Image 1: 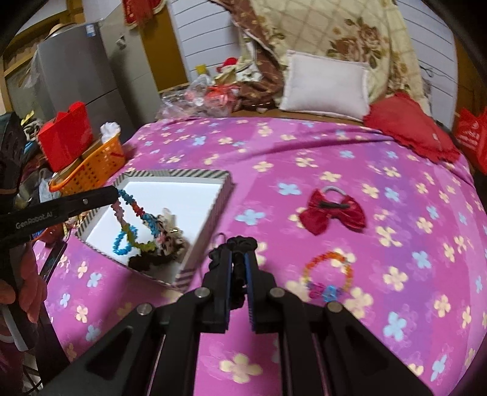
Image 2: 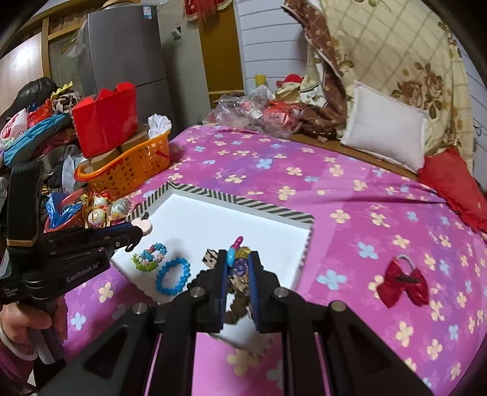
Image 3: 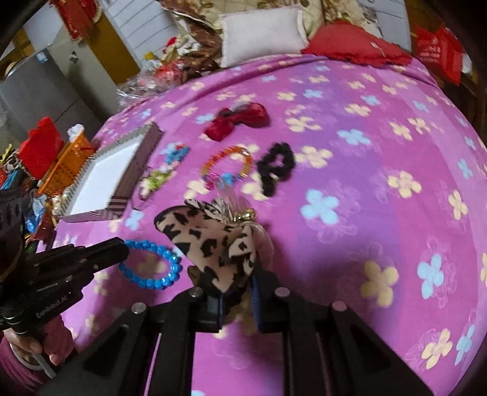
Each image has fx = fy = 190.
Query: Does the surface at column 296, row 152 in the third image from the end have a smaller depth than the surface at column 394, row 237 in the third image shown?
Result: no
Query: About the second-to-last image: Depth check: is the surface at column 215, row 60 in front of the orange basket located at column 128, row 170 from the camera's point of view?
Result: no
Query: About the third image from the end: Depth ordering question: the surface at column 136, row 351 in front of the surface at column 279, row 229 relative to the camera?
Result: yes
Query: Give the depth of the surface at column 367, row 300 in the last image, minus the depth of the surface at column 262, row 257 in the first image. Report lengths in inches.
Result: -5.6
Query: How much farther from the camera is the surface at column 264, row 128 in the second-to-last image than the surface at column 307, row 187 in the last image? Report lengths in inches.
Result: 22.5
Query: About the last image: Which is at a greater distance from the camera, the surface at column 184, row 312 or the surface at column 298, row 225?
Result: surface at column 298, row 225
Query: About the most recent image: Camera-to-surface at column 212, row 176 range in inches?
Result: 8.9
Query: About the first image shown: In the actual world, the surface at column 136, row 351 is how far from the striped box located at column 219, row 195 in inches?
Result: 10.8
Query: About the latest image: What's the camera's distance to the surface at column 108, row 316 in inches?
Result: 6.9
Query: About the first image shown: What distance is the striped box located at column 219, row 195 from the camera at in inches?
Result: 12.0
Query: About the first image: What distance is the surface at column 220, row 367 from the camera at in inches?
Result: 6.1
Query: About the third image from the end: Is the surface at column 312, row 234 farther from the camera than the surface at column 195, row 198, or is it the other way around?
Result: surface at column 195, row 198
